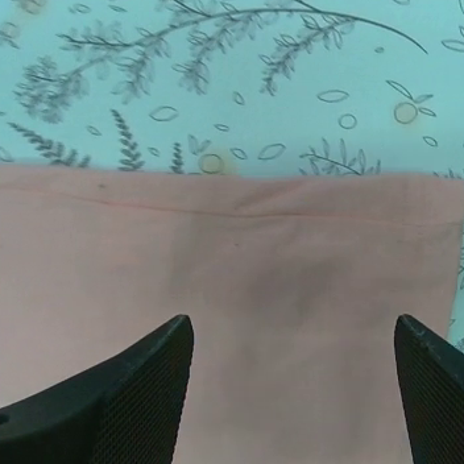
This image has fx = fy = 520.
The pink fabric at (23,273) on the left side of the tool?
Yep.
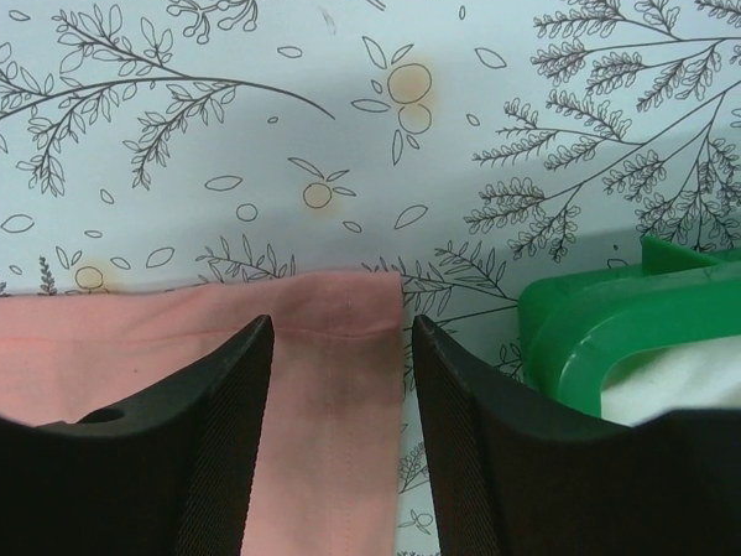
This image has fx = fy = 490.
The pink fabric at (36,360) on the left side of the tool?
Yep.
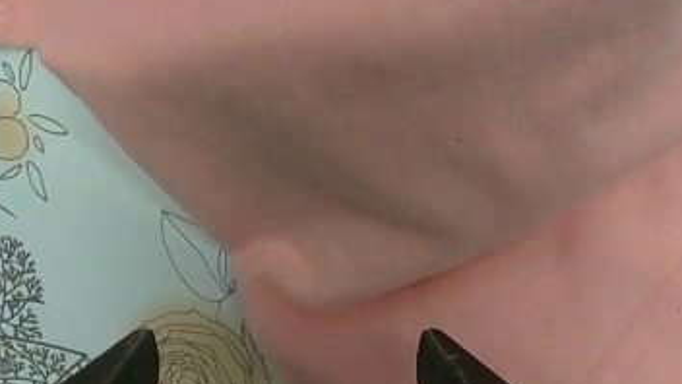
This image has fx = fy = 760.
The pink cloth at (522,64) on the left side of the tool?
Nope.
